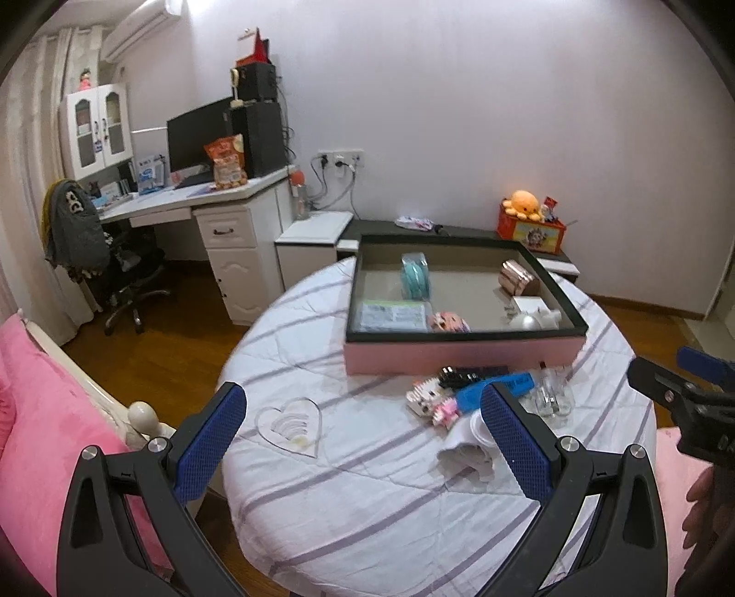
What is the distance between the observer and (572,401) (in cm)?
23.2

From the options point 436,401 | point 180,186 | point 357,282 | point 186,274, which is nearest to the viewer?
point 436,401

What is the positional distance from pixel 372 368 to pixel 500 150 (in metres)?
1.386

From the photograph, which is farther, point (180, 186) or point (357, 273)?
point (180, 186)

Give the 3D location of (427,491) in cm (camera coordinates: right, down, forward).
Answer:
(5.3, 15.0, 18.4)

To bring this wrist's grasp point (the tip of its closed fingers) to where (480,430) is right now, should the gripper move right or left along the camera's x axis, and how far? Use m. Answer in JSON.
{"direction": "right", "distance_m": 0.092}

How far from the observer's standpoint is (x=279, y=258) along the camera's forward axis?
1319mm

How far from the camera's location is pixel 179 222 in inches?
69.43

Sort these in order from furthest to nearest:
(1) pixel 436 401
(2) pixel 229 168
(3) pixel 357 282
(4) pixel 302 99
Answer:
(4) pixel 302 99 > (2) pixel 229 168 > (3) pixel 357 282 > (1) pixel 436 401

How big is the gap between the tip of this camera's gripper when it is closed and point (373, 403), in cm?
14.5

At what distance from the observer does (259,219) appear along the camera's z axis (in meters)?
1.122

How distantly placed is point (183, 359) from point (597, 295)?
8.404 ft

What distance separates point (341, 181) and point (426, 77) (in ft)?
2.374

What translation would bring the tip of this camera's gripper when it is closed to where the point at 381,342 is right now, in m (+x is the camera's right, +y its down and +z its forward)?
(0.019, 0.003, 0.134)

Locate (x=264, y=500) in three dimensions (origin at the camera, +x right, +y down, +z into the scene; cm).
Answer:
(-7.8, 16.2, 18.0)

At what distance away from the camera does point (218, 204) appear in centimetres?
103.0

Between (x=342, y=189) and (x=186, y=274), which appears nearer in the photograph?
(x=342, y=189)

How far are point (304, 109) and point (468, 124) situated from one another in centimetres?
83.3

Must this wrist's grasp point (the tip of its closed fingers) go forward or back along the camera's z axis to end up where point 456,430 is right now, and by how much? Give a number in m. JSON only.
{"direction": "forward", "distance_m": 0.075}

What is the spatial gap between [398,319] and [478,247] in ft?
0.770

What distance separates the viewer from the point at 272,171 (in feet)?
4.017

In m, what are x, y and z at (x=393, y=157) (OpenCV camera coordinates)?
(0.165, -0.732, 1.295)

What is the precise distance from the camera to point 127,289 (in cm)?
138.2

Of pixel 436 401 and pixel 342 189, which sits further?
pixel 342 189

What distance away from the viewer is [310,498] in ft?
0.600

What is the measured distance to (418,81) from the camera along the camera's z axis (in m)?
1.031

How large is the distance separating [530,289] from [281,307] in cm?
35.8
